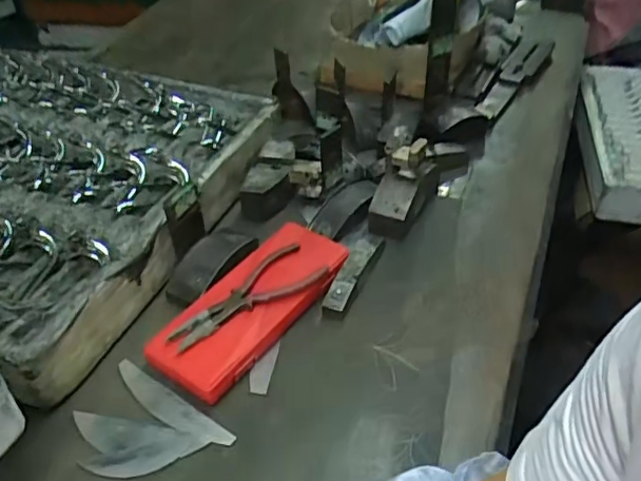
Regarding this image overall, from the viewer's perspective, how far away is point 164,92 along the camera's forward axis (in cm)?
93.1

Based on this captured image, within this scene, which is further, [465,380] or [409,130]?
[409,130]

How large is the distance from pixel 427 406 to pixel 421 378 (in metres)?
0.029

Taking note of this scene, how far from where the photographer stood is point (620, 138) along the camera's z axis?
1.400 meters

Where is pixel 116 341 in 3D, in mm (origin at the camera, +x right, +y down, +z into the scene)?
(-223, 110, 674)

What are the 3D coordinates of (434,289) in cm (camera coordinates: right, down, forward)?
(13.9, 6.0, 75.2)

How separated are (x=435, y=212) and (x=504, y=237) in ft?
0.409

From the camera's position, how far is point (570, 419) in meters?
0.312

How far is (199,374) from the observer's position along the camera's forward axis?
62.4 centimetres

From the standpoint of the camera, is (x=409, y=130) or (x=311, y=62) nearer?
(x=409, y=130)

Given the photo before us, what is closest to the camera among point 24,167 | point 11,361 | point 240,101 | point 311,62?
point 11,361

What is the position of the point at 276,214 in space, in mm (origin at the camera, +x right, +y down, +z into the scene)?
(-62, -36, 872)

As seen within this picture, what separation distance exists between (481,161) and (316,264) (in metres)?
0.396

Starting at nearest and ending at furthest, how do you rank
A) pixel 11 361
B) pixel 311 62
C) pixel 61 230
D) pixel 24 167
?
pixel 11 361, pixel 61 230, pixel 24 167, pixel 311 62

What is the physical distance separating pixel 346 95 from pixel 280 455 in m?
0.647

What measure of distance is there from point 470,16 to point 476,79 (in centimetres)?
12.4

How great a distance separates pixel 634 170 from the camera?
1.318 m

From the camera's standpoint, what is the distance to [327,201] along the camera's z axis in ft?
2.809

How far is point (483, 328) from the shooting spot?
0.696 metres

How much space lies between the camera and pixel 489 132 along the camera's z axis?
104.9cm

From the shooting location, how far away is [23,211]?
73.7cm

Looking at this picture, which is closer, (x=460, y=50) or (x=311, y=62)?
(x=460, y=50)

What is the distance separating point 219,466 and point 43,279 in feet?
0.972
